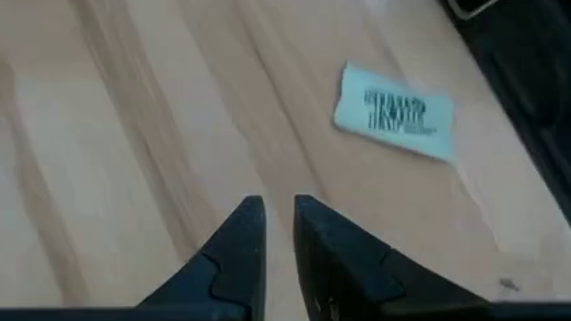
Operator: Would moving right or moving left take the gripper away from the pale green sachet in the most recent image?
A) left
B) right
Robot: A) left
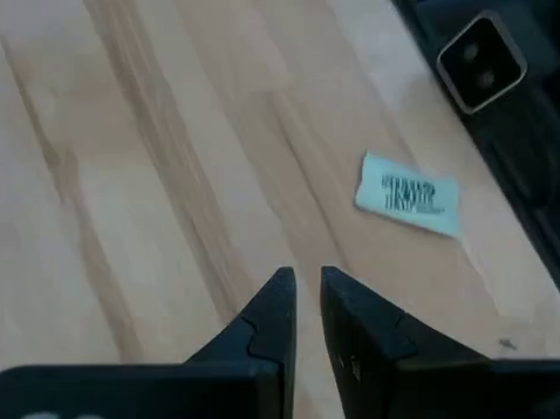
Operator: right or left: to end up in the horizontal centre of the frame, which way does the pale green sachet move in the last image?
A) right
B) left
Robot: B) left
